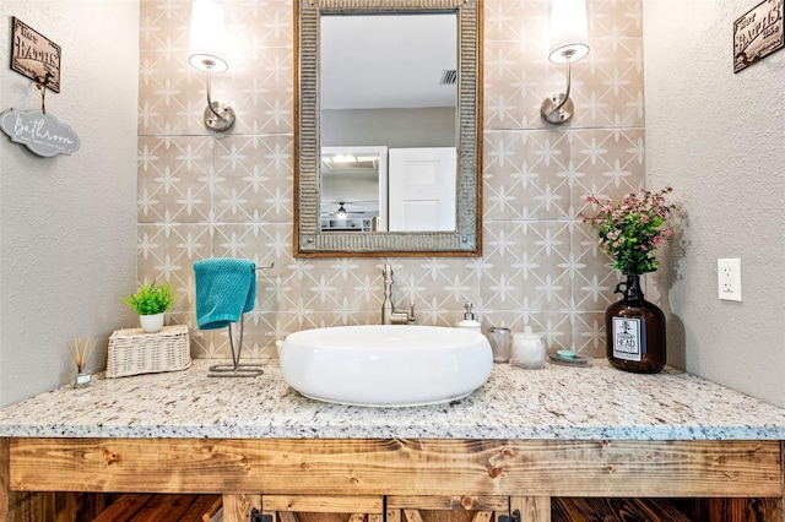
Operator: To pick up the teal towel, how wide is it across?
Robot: around 0.6 ft
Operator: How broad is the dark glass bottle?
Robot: around 0.6 ft
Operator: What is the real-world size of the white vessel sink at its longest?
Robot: around 1.6 ft
